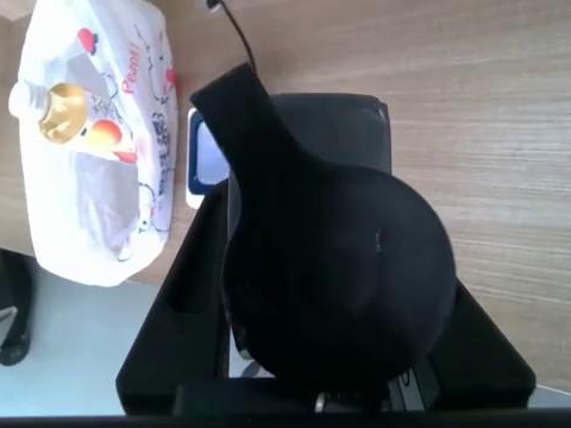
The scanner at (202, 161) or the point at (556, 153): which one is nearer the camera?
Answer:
The point at (556, 153)
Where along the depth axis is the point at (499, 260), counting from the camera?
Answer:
Approx. 318 mm
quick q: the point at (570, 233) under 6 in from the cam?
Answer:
No
